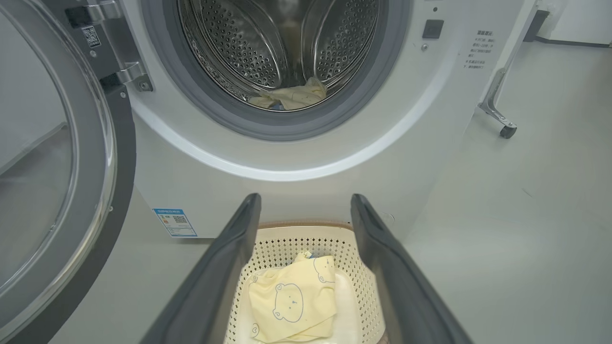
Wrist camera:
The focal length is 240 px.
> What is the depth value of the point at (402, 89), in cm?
That's 34.2 centimetres.
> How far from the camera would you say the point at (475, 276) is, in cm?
52.2 centimetres from the camera.
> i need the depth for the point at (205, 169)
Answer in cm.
That's 42.5 centimetres.
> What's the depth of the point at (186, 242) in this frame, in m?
It's 0.605 metres away.
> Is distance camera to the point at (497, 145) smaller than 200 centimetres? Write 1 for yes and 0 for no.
1
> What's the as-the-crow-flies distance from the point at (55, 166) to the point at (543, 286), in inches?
That's roughly 34.8 inches.
